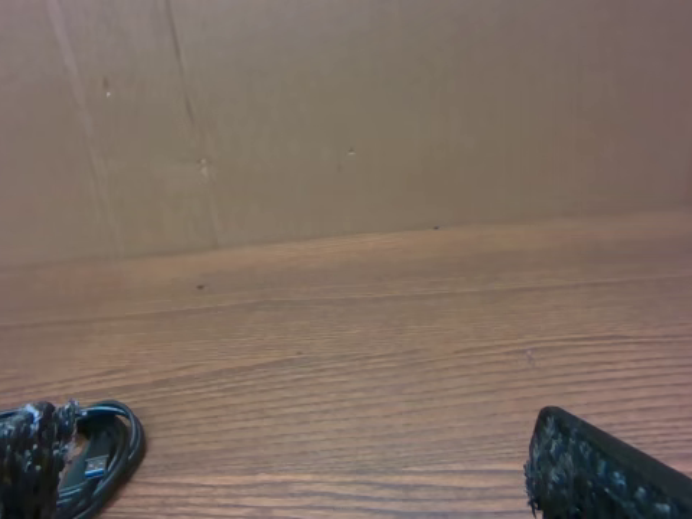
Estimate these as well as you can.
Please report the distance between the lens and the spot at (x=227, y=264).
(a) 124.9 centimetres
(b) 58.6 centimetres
(b) 58.6 centimetres
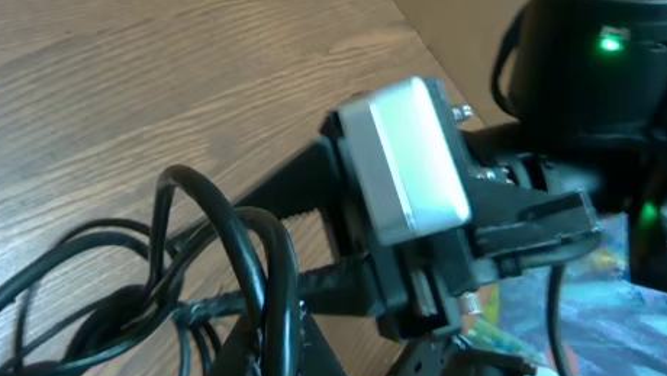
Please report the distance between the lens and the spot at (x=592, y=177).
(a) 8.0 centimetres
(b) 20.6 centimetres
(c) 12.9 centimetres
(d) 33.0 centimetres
(b) 20.6 centimetres
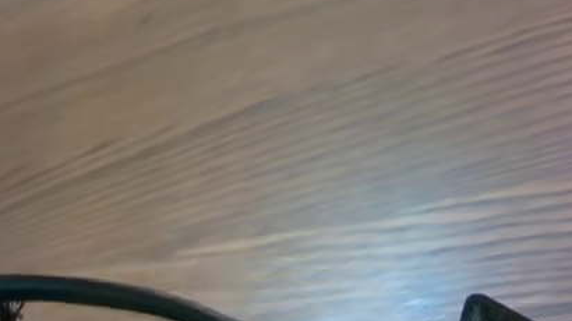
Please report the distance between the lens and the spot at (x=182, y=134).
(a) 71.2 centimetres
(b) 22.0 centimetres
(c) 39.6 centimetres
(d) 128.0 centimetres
(c) 39.6 centimetres
